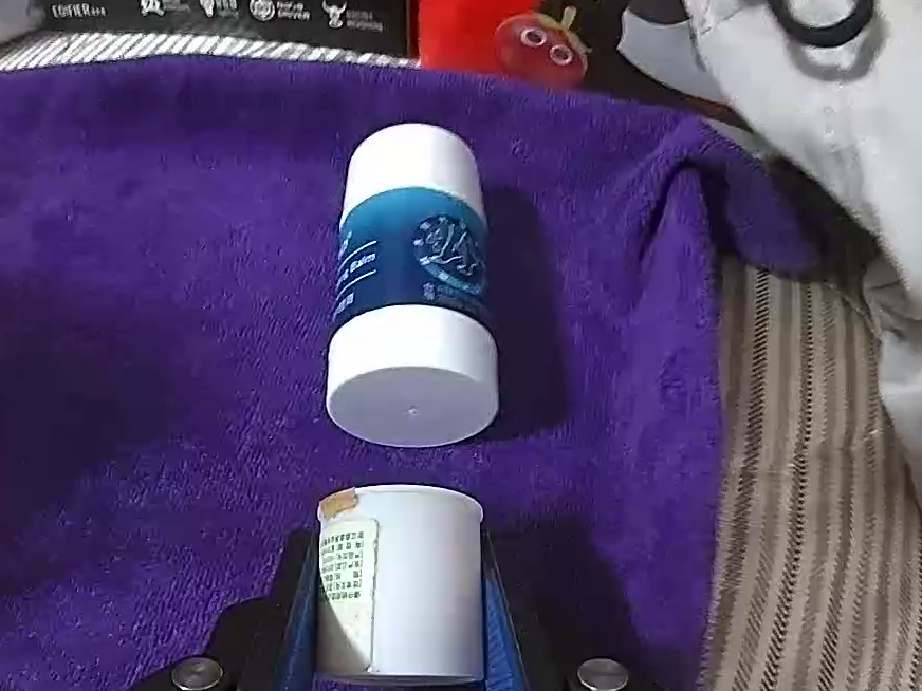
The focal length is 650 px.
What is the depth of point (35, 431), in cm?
15.6
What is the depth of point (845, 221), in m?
0.152
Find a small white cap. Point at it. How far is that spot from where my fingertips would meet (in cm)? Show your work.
Where the fingertips would meet: at (405, 565), depth: about 12.9 cm
Small white cap: at (413, 374), depth: about 12.3 cm
Forward = object depth - fingertip depth = 12.3 - 12.9 = -0.6 cm
Right of the fingertips: about 0.1 cm
Down from the fingertips: about -3.9 cm
Distance = sqrt(forward^2 + right^2 + down^2) = sqrt((-0.6)^2 + 0.1^2 + (-3.9)^2) = 3.9 cm
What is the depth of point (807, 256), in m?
0.167
